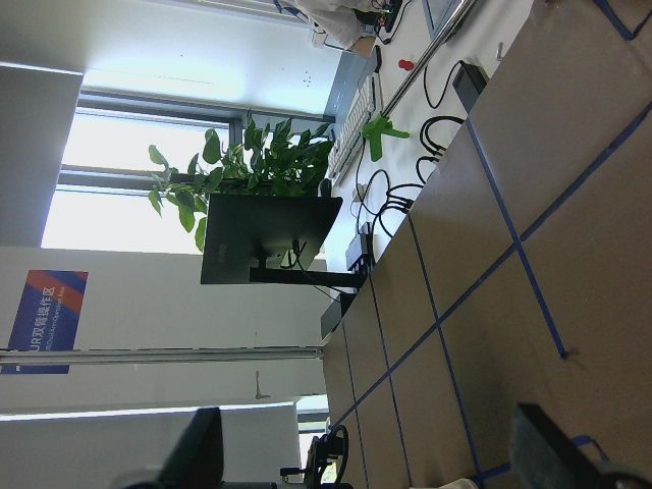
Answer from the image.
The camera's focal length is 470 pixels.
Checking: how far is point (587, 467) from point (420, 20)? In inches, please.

Roughly 44.1 in

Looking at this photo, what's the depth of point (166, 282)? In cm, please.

Roughly 275.4 cm

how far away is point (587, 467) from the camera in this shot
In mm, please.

Roughly 110 mm

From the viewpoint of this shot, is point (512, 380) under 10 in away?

No

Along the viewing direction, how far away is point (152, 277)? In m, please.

Roughly 2.748 m

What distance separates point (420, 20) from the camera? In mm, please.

Roughly 1070 mm

